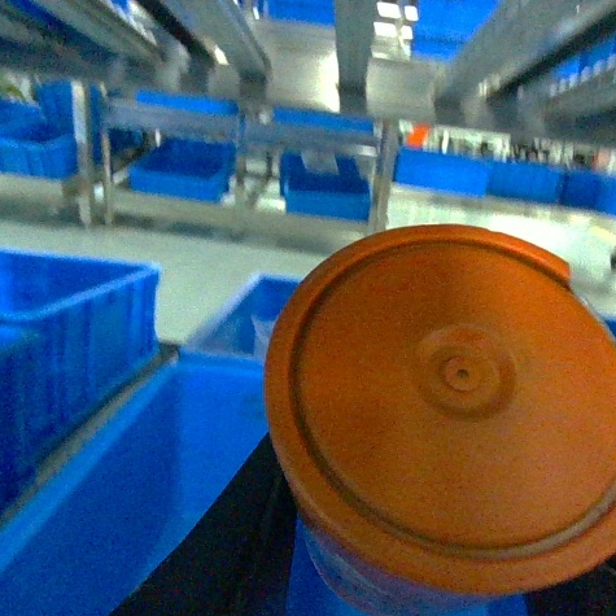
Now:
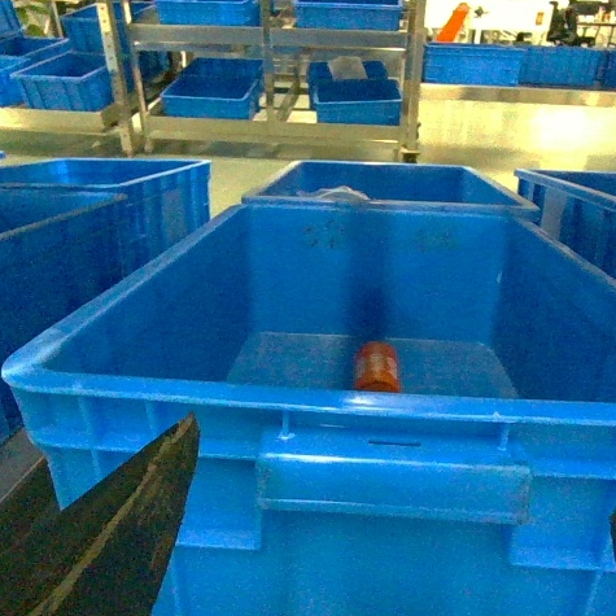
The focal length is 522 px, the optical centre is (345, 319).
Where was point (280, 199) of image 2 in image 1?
[222, 355]
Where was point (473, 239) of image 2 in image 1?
hidden
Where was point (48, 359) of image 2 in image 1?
out of view
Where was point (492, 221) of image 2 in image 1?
hidden
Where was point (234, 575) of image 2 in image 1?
out of view
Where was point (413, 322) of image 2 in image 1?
hidden
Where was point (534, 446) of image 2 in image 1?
out of view
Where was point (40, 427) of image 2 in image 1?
out of view
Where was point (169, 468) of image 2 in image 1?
on the gripper
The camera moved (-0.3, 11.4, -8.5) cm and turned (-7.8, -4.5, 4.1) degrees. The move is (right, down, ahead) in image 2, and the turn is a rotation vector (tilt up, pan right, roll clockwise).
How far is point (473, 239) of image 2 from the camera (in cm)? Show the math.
Match in image 1: hidden, so can't triangulate
Depth by eye ≈ 58.6 cm
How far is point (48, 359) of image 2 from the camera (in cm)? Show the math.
Match in image 1: out of view, so can't triangulate
Depth by eye ≈ 21.9 cm
